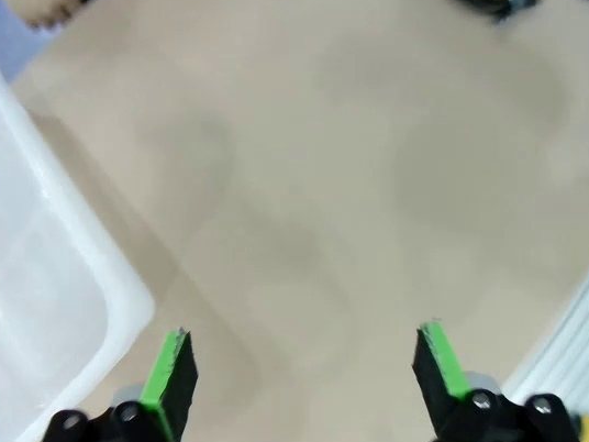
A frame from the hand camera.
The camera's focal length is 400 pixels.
[INFO] point (x=582, y=247) range from camera: 33.2 cm.
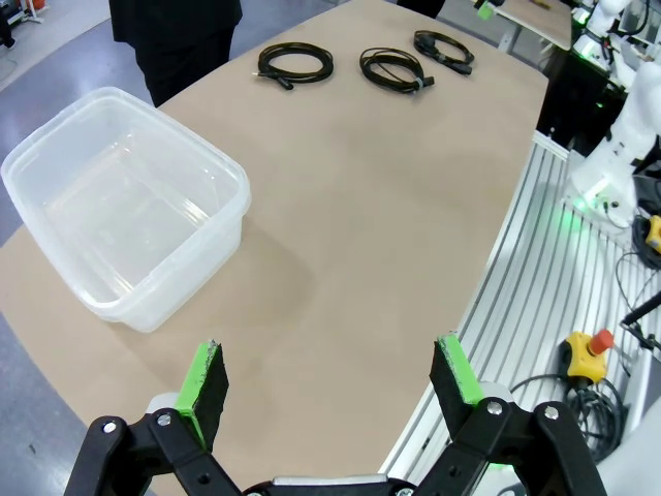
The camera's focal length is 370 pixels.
[INFO] point (x=91, y=395) range from camera: 34.1 cm.
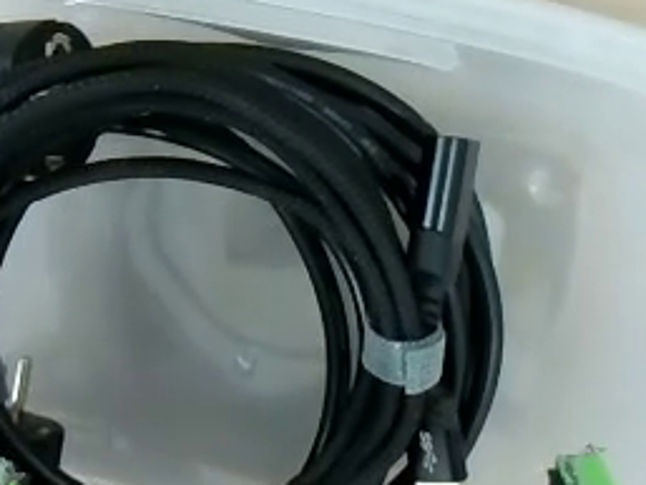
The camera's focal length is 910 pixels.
[INFO] point (x=416, y=337) range from camera: 19.6 cm.
